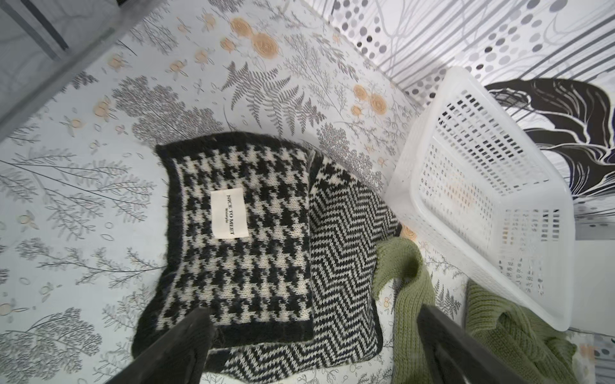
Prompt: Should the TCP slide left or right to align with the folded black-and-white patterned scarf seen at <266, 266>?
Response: Confirmed: left.

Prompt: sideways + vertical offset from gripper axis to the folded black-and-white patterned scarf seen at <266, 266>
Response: The gripper should go 4.6 cm to the left and 7.2 cm down.

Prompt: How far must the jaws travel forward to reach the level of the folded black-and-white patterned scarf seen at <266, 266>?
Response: 10.2 cm ahead.

